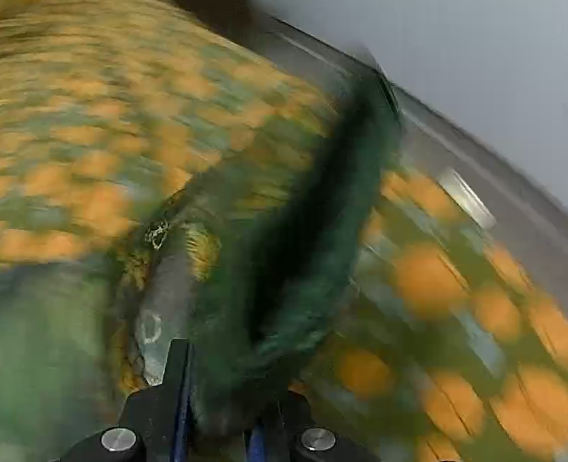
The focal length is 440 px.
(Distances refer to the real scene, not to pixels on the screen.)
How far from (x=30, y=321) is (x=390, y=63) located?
134.0 centimetres

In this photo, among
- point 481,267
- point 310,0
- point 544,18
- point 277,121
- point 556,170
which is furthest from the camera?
point 310,0

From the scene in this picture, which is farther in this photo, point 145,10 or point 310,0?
point 310,0

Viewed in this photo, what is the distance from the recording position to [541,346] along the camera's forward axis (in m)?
0.25

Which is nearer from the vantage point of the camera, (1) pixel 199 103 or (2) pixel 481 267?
(2) pixel 481 267

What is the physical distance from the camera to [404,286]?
304 mm

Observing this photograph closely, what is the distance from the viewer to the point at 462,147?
1.19 meters

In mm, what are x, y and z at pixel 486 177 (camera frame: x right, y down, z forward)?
(550, -143, 1096)

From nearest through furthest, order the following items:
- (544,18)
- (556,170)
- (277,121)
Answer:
(277,121) → (544,18) → (556,170)

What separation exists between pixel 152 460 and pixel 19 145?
0.58 metres

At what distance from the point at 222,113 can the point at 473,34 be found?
0.86 m

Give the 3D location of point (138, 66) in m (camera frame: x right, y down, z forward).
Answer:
(-0.215, -0.254, 0.612)

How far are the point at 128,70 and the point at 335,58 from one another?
3.824 ft

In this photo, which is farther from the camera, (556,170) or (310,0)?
(310,0)

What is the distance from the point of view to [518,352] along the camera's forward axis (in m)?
0.26

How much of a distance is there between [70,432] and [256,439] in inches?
8.38

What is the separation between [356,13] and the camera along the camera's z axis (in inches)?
53.76

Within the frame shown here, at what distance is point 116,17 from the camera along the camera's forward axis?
0.85m

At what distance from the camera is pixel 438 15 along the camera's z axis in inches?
41.86

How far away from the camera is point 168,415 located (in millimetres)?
77

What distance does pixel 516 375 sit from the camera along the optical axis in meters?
0.24

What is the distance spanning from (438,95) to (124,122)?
3.311ft

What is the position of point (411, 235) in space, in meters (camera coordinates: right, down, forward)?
(0.098, 0.003, 0.329)
